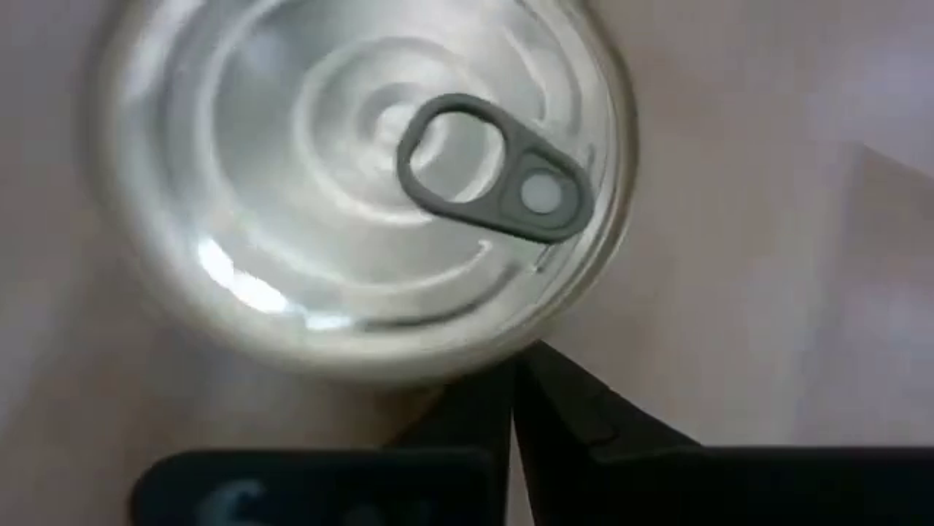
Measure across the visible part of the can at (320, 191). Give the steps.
True size ≈ 12.8 cm
Endpoints: (101, 191), (631, 191)
Size in pixels = 631 - 101 = 530 px
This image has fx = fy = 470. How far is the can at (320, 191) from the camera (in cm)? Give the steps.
Distance from the camera = focal length × true size / size in pixels = 470 × 12.8 / 530 = 11.4 cm
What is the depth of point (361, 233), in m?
0.112
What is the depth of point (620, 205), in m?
0.125
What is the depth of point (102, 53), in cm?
11.0
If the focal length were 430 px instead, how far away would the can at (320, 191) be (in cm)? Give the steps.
Distance from the camera = focal length × true size / size in pixels = 430 × 12.8 / 530 = 10.4 cm
